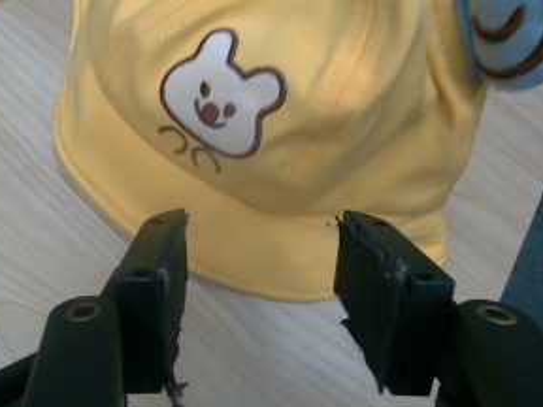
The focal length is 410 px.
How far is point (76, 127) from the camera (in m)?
0.189
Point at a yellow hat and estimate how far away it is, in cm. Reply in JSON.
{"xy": [264, 113], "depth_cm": 14.0}
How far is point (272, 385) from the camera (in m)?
0.188
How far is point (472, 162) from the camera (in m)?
0.275
